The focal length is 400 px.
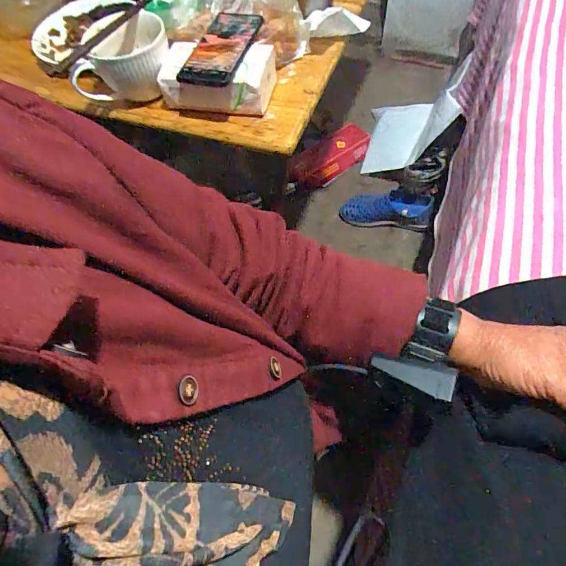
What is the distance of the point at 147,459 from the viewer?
0.651 feet

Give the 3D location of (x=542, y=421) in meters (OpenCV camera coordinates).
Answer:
(0.209, 0.112, 0.321)

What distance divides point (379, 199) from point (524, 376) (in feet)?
3.105

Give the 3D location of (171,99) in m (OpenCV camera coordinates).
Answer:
(-0.178, -0.293, 0.635)

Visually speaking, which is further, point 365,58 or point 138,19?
point 365,58

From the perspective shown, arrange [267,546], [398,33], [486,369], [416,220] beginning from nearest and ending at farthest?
[267,546] → [486,369] → [416,220] → [398,33]

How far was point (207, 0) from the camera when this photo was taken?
2.412 ft

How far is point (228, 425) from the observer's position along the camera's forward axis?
0.800 feet

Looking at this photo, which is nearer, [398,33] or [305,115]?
[305,115]

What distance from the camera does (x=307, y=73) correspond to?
688 mm

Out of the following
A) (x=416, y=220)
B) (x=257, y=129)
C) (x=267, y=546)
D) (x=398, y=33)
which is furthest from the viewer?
(x=398, y=33)

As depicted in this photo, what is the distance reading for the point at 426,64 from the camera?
1.754 meters

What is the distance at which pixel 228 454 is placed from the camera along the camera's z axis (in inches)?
9.52

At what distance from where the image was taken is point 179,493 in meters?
0.205

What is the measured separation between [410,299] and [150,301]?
8.96 inches

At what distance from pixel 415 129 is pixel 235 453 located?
1.299 meters

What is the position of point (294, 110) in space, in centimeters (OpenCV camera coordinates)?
(1.8, -27.8, 64.0)

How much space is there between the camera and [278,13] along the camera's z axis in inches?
26.62

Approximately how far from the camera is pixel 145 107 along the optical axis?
2.221ft

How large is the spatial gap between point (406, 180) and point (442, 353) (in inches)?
37.75

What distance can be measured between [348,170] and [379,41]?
71.5 cm

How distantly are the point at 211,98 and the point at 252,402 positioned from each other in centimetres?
50.6

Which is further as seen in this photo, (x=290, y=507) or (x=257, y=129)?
(x=257, y=129)
